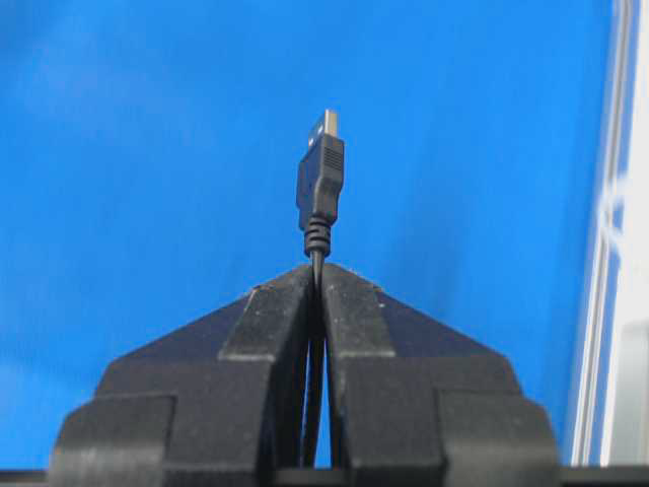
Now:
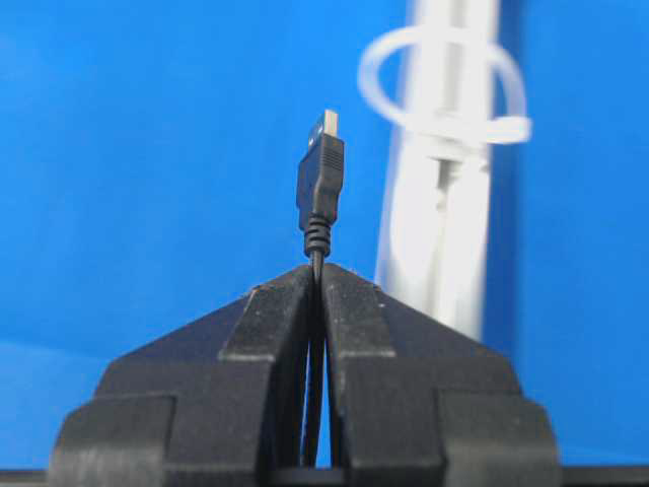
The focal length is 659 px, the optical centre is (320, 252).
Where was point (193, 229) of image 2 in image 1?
hidden
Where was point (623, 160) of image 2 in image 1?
out of view
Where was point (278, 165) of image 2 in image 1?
[462, 266]
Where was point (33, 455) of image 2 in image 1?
out of view
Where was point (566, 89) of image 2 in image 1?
out of view
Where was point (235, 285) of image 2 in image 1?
hidden
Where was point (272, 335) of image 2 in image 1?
on the gripper
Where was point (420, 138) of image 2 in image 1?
[644, 271]
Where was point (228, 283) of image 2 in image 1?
hidden
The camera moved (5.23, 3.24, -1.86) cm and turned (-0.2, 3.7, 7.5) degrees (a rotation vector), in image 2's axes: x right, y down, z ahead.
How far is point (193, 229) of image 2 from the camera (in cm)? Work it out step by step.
Match in image 1: hidden, so can't triangulate
Estimated depth ≈ 24.4 cm
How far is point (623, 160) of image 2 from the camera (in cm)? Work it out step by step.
Match in image 1: out of view, so can't triangulate
Estimated depth ≈ 26.9 cm
